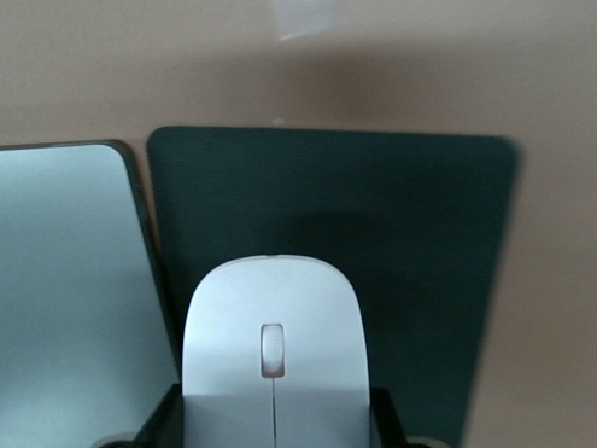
white mouse pixel: column 274, row 372
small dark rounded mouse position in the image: Small dark rounded mouse not found
spatial distance the spot at pixel column 382, row 232 to the spot at pixel column 101, row 102 (m): 0.138
